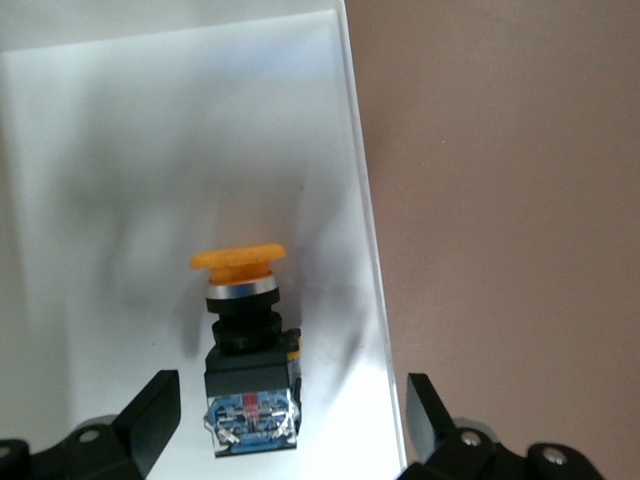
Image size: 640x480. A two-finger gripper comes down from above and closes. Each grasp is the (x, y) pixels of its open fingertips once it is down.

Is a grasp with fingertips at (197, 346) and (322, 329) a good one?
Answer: Yes

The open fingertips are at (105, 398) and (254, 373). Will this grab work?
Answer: No

